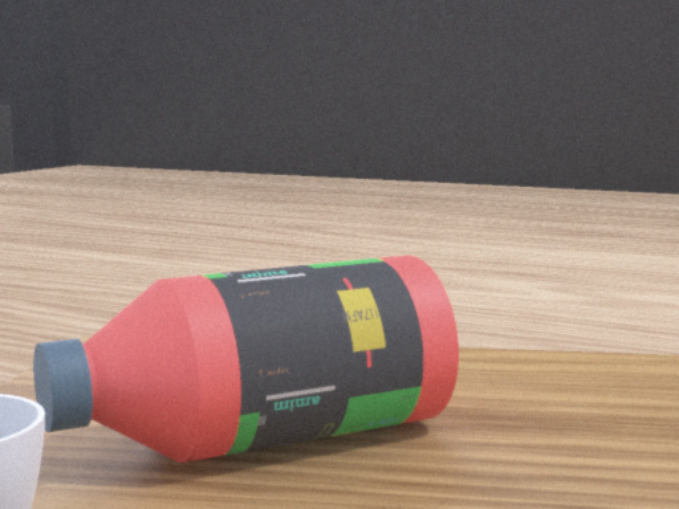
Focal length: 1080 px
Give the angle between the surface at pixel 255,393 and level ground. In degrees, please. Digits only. 85
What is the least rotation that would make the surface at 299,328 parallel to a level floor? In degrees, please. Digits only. 58
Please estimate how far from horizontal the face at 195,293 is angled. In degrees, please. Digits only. 23
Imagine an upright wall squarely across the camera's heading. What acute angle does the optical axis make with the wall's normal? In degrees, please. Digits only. 10
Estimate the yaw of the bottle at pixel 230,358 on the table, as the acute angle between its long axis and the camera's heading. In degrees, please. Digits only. 63
